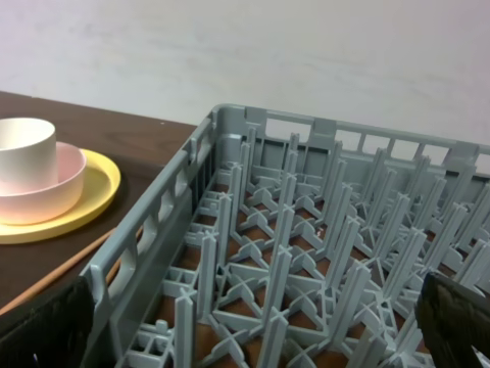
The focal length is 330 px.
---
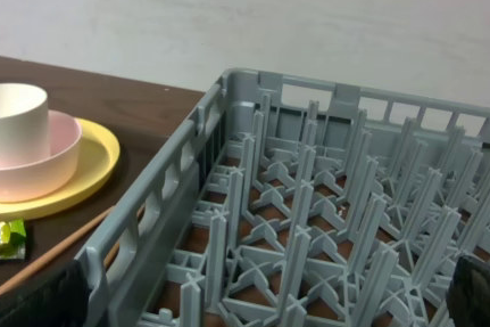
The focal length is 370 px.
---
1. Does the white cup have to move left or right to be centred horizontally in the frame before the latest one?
Right
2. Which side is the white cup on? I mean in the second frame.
Left
